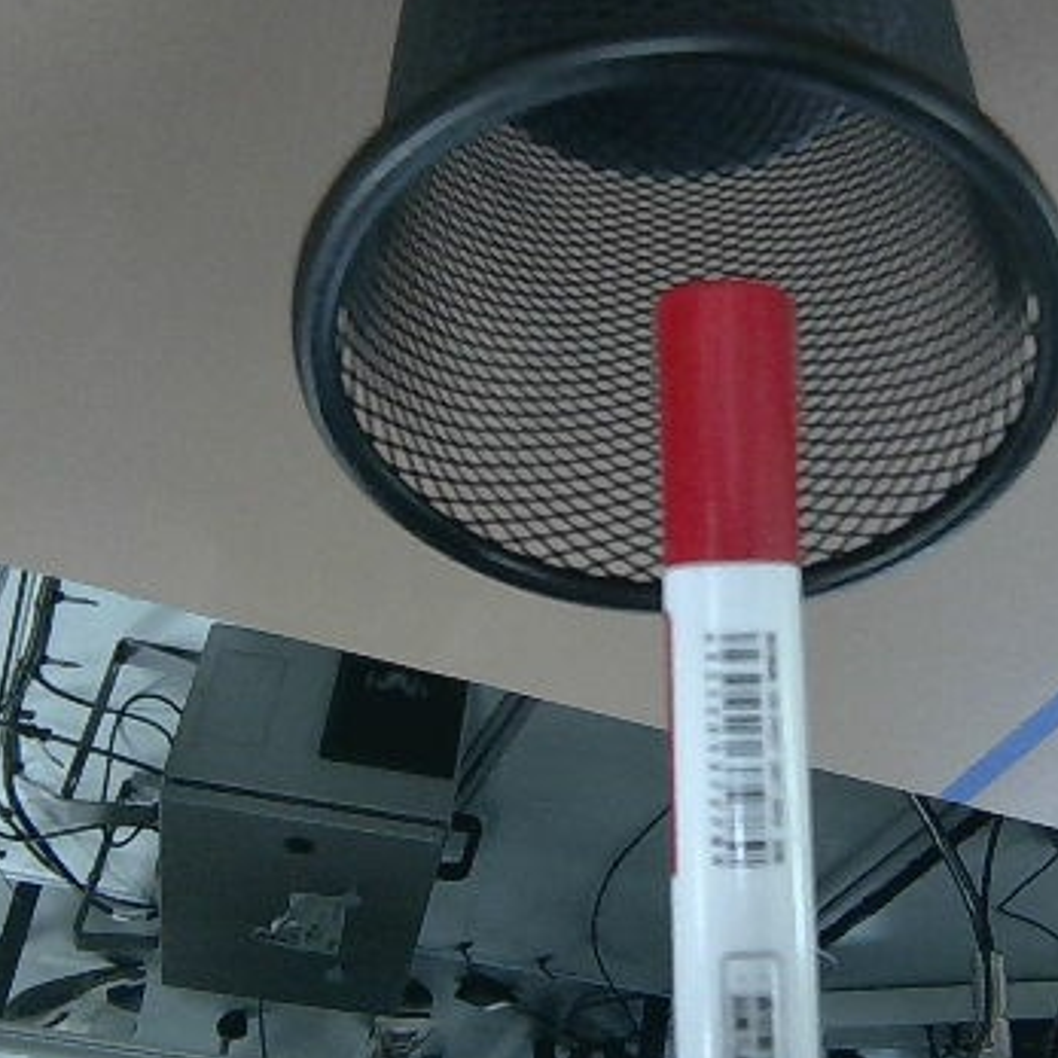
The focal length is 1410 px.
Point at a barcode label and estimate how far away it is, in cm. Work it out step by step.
Position in the image: (742, 660)
Edges: (740, 632), (746, 867)
Size in pixels = √((746 − 740)² + (867 − 632)²) = 235 px
Physical size ≈ 2.3 cm
Depth = focal length × physical size ÷ size in pixels = 1410 × 2.3 ÷ 235 = 13.8 cm
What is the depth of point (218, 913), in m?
1.643
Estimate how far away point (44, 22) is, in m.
0.247
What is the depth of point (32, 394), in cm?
31.5
